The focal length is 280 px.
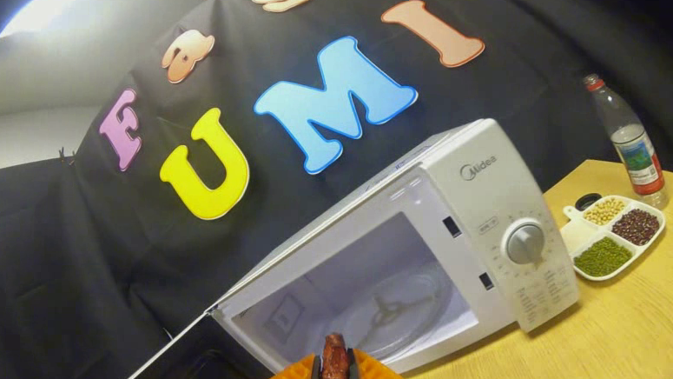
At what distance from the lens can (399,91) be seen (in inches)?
25.90

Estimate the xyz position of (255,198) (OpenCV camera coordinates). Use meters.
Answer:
(-0.219, 0.023, 0.754)

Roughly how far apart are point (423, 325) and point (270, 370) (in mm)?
214

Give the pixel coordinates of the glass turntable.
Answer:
(399, 313)

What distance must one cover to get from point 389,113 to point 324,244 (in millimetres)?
518

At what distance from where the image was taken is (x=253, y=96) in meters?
0.751

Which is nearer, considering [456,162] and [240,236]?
[456,162]

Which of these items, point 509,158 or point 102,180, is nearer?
point 509,158

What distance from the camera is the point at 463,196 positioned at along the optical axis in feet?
0.682

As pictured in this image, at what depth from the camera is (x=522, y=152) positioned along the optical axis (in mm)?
587

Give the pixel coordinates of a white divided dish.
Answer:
(610, 235)

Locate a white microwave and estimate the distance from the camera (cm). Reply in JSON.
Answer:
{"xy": [465, 213], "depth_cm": 20.8}

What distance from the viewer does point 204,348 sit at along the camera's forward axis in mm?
251

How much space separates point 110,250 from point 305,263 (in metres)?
1.075

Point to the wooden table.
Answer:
(622,369)

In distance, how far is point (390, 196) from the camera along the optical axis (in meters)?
0.227

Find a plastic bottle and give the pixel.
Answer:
[630, 139]

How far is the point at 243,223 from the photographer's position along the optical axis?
765 millimetres

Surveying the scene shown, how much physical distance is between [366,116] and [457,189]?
51.4 centimetres

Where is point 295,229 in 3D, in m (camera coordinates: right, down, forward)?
(-0.107, 0.116, 0.730)

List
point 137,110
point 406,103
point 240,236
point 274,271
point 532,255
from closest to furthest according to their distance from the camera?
1. point 532,255
2. point 274,271
3. point 406,103
4. point 240,236
5. point 137,110

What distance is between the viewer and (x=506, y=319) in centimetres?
22.7
